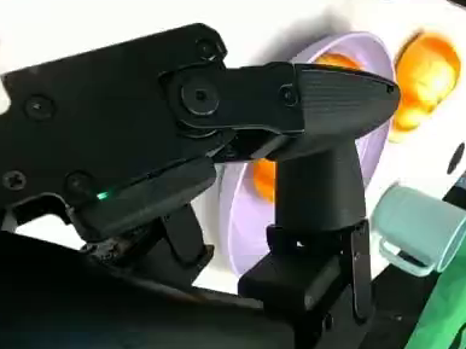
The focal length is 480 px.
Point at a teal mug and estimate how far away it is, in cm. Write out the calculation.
Position in the image: (411, 230)
Opposite edges: (399, 268), (430, 197)
Size in pixels = sqrt((430 - 399)^2 + (268 - 197)^2) = 77 px
Physical size: about 9.4 cm
Distance = focal length * physical size / size in pixels = 480 * 9.4 / 77 = 58.6 cm
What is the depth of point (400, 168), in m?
0.557
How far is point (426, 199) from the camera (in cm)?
54.7
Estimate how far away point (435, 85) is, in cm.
41.1
